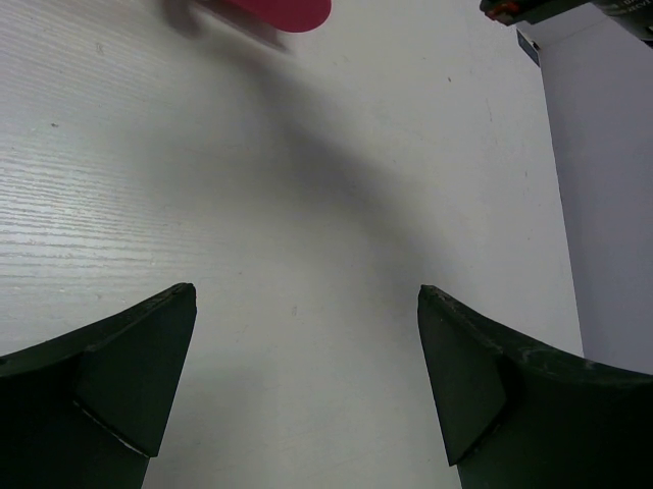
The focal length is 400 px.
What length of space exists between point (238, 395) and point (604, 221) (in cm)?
74.7

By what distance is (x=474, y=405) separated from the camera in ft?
0.309

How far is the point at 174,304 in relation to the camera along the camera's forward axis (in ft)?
0.425

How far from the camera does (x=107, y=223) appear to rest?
20.3 cm

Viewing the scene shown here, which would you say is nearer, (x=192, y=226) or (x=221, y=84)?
(x=192, y=226)

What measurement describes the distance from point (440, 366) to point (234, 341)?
15.1 centimetres

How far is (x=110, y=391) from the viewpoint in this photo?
91mm

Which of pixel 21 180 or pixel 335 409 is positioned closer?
pixel 21 180

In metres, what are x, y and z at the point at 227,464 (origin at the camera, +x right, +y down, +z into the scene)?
(-0.052, 0.123, 0.227)

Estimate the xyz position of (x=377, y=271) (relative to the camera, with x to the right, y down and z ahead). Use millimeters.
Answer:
(50, 20, 342)

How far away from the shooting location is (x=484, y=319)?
106mm

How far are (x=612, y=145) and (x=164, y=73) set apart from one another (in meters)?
0.790

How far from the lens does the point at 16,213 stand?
17.8 cm

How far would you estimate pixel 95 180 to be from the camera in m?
0.202

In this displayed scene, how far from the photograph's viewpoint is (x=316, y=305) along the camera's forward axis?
0.291 metres

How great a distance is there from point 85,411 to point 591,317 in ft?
2.725
